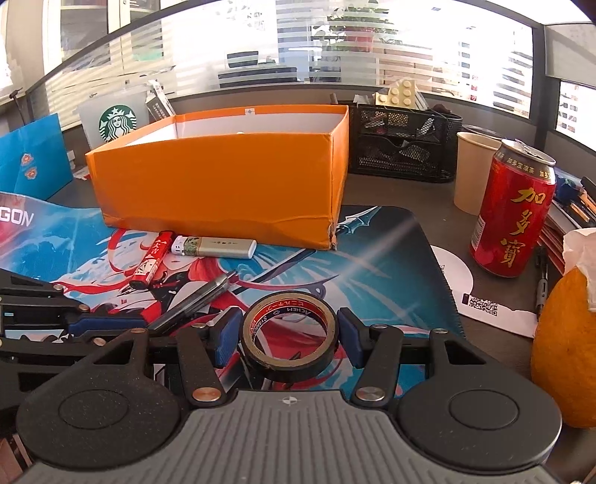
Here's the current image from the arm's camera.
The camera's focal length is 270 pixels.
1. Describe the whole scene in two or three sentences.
A cluttered office desk holds an open orange box, a red drink can, a paper cup, a black mesh basket and a round orange object at the right edge. A colorful illustrated mat covers part of the desk, with a marker-like item and other small objects lying on it. Behind the desk is a low partition with glass panels, and a dark gripper fills the foreground.
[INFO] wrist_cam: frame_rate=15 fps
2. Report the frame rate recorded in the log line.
The recorded frame rate is 15 fps.
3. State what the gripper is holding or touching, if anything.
The gripper is holding a roll of black tape between its blue-tipped fingers.
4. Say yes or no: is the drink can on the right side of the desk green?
No, the can is red with yellow characters.
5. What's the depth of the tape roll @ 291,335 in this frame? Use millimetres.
~173 millimeters
